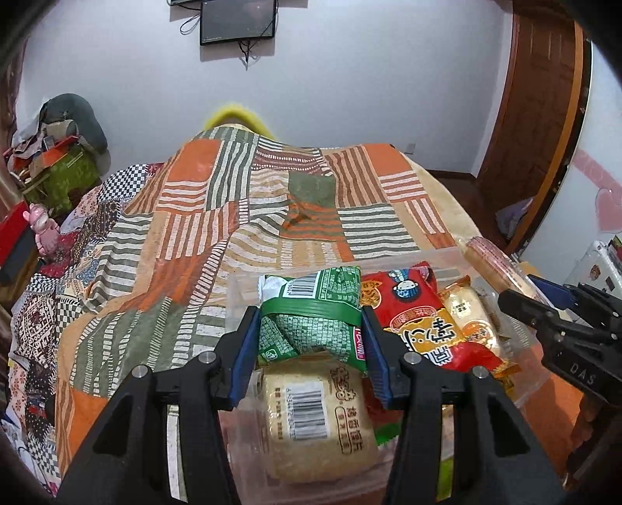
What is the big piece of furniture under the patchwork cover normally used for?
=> It is a bed, normally used for sleeping or resting.
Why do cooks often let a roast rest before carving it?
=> Resting helps the meat keep its juices instead of losing them when it is cut.
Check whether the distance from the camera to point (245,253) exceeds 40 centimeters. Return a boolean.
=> False
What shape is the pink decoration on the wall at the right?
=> A heart
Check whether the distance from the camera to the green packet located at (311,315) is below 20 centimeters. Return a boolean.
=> True
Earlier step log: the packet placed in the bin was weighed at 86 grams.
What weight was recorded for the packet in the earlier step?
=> 86 grams
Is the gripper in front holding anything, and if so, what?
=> It seems to be holding or touching a green packet, which sits between its two jaws.
